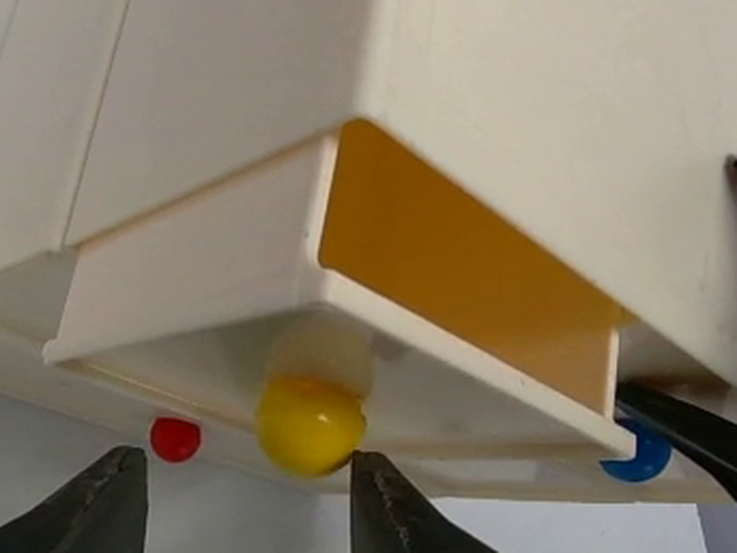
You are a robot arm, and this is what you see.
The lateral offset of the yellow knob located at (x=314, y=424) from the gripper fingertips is 1.2 cm to the right.
